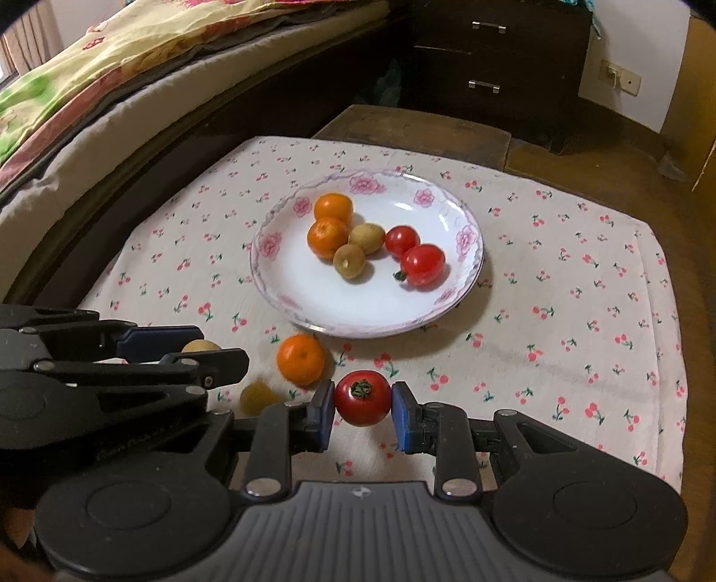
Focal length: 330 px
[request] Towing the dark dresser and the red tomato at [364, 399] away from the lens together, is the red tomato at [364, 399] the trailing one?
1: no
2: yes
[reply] 2
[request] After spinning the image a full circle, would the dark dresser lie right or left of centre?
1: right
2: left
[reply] 1
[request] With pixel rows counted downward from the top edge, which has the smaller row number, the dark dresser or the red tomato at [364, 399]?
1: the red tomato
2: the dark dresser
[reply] 2
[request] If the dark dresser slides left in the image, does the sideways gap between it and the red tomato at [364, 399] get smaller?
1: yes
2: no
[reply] 1
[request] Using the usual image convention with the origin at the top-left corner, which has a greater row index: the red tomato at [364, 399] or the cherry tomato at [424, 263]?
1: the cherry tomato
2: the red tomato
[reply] 2
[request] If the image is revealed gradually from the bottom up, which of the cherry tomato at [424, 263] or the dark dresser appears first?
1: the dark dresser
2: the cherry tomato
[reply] 2
